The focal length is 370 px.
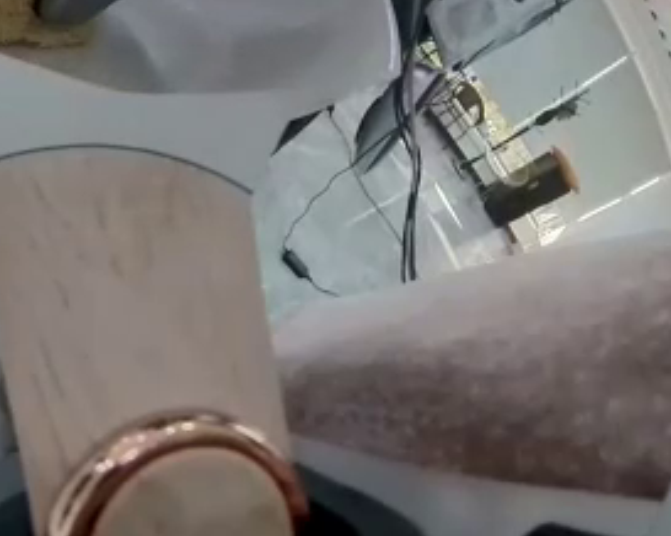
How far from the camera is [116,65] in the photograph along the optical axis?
16.3 centimetres

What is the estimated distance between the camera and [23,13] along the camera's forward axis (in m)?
0.098

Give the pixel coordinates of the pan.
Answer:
[239, 35]

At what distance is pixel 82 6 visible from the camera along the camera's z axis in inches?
4.38

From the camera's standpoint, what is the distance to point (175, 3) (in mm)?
212

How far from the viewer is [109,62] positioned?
0.159 metres
